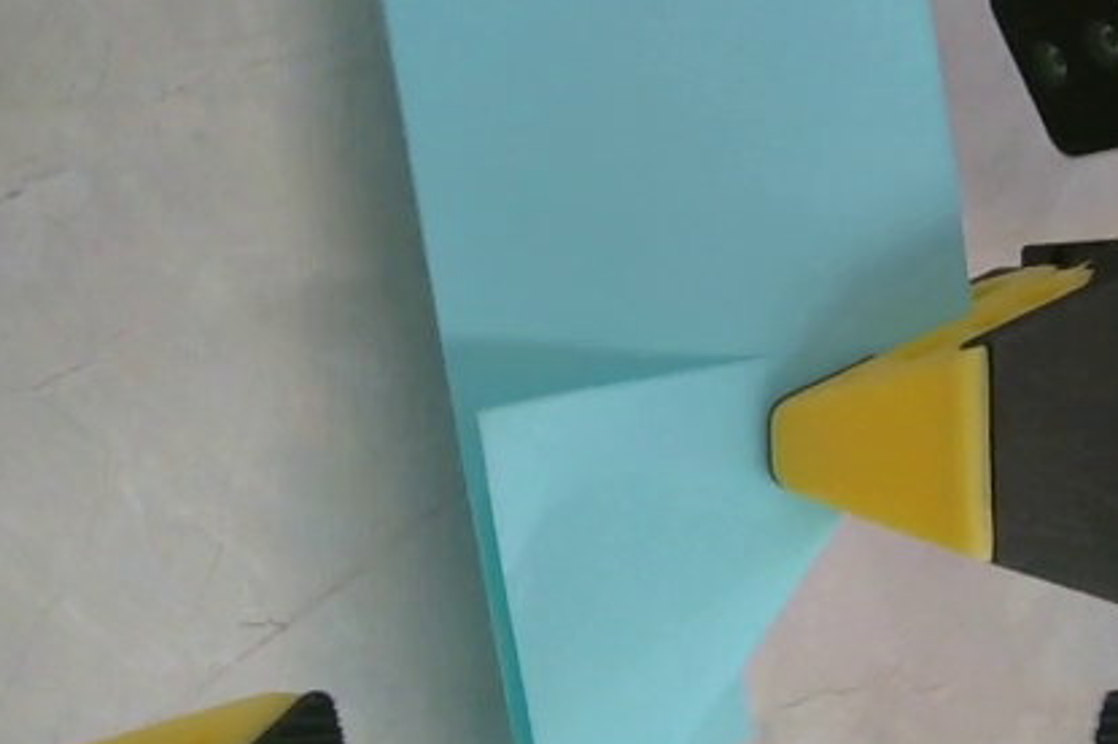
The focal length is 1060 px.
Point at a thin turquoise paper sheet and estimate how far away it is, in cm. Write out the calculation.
Location: (664, 52)
Opposite edges: (454, 397), (966, 307)
Size in pixels = √((966 - 454)² + (397 - 307)²) = 520 px
Physical size ≈ 9.2 cm
Depth = focal length · physical size / size in pixels = 1060 · 9.2 / 520 = 18.8 cm
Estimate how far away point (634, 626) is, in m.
0.179
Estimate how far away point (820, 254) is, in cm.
18.5
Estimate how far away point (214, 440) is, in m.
0.175
